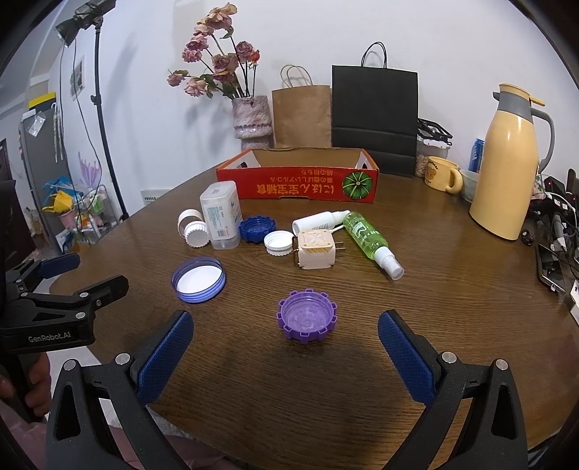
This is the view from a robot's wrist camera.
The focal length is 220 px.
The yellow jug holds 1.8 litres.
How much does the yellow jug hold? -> 1.8 litres
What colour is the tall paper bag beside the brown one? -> It is black.
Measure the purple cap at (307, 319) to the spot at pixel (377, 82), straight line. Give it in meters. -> 0.618 m.
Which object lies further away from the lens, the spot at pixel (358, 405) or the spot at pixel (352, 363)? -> The spot at pixel (352, 363).
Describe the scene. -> A dark wooden table holds a scatter of caps, bottles and small containers, with a red box behind them. At the back are a vase of flowers, two paper bags and a yellow jug. Black robotic grippers reach in from the left and the bottom of the view.
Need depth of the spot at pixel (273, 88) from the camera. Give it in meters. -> 0.637 m.
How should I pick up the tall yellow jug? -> Grip it firmly by its grey handle and keep it upright in case there is liquid inside.
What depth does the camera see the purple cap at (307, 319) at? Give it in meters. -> 0.189 m.
